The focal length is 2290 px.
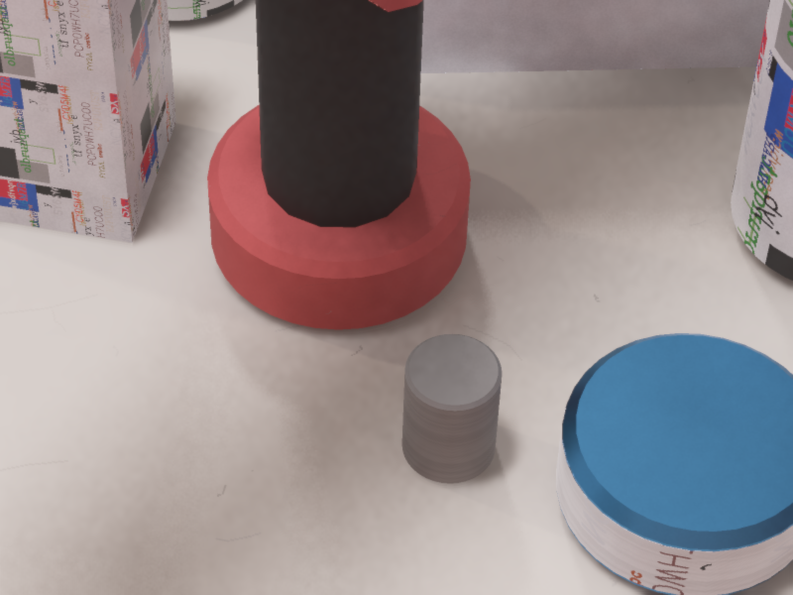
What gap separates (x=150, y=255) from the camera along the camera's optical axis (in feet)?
2.664

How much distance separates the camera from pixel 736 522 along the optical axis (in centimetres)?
70.2

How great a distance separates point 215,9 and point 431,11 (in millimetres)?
89

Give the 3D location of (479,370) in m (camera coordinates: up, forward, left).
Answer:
(-0.023, 0.729, -0.026)

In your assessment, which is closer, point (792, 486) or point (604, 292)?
point (792, 486)

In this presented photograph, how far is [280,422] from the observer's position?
76.6 centimetres

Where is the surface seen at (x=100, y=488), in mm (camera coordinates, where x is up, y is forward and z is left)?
(-62, 748, 96)

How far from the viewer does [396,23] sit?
71.2 centimetres

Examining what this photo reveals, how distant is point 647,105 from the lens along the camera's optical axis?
2.837ft

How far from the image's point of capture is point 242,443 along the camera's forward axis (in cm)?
76.0

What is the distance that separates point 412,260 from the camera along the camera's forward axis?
77.2 cm

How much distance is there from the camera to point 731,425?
72.5 centimetres

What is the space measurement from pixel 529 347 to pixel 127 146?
0.505ft

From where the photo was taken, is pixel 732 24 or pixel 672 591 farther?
pixel 732 24

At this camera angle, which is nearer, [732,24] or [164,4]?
[164,4]

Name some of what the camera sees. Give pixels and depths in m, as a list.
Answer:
- cylinder (451,408): 0.720 m

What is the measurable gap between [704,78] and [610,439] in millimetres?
206

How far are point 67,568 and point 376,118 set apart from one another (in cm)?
17.4
